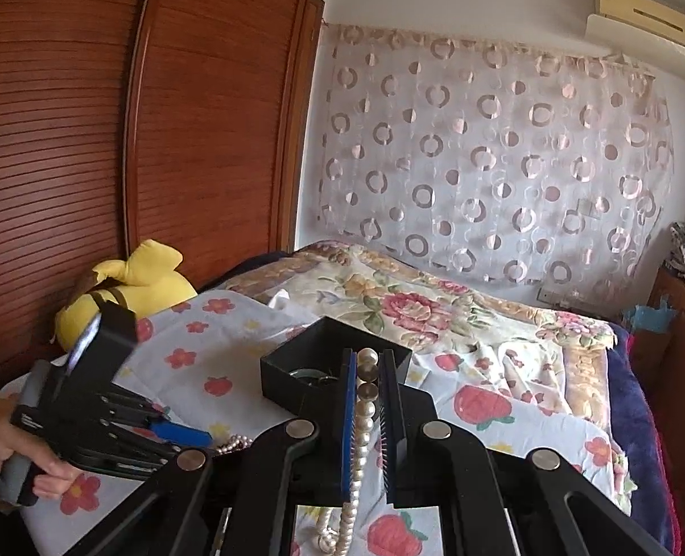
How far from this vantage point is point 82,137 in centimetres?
67.5

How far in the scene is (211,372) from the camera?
418 millimetres

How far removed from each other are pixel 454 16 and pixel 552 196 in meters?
1.30

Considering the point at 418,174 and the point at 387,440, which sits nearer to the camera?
the point at 387,440

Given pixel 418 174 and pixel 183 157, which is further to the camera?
pixel 418 174

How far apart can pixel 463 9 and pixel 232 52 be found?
5.202 ft

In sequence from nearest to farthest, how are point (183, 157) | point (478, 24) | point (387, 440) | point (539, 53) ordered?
point (387, 440) → point (183, 157) → point (539, 53) → point (478, 24)

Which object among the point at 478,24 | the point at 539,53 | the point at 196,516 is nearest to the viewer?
the point at 196,516

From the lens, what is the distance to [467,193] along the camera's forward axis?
1.98m

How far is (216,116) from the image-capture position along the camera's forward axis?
40.87 inches

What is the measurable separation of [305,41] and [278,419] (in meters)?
1.60

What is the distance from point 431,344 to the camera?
3.373ft

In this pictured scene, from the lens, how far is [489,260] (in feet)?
6.70

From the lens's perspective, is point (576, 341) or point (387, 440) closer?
point (387, 440)

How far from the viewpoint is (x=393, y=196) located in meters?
2.21

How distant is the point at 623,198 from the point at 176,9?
226.5 centimetres

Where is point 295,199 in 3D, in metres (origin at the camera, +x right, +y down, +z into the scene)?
(-0.343, -0.567, 2.481)

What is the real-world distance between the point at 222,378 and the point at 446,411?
27.8cm

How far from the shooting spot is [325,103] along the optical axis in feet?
7.29

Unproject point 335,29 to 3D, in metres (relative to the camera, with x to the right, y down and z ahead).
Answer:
(-0.078, -1.739, 2.015)

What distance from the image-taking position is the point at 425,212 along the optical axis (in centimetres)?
214.3

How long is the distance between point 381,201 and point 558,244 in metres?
1.17

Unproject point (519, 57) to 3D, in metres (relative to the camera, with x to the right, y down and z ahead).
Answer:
(1.014, -1.304, 1.567)
